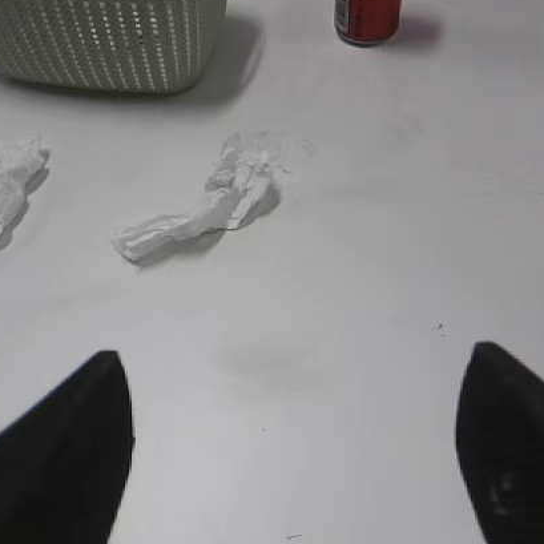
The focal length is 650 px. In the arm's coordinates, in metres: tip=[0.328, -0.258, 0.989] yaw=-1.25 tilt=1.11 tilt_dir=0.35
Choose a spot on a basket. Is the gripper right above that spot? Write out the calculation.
Basket: pixel (105, 29)
Spot straight below the gripper: below the picture
Gap right in the picture ≈ -0.138 m
Gap up in the picture ≈ 0.368 m
Picture right, in the arm's axes = (cos(yaw), sin(yaw)) = (cos(-1.25), sin(-1.25)) = (0.315, -0.949)
Picture up, in the arm's axes = (-sin(yaw), cos(yaw)) = (0.949, 0.315)
Move = gap right × picture right + gap up × picture up = -0.138 × (0.315, -0.949) + 0.368 × (0.949, 0.315) = (0.306, 0.247) m
New position = tip + move = (0.328, -0.258) + (0.306, 0.247) = (0.634, -0.011) m
Length of the move = √(0.306² + 0.247²) = 0.393 m
Lined up (within 0.02 m)? 0.393 ≥ 0.02, so no
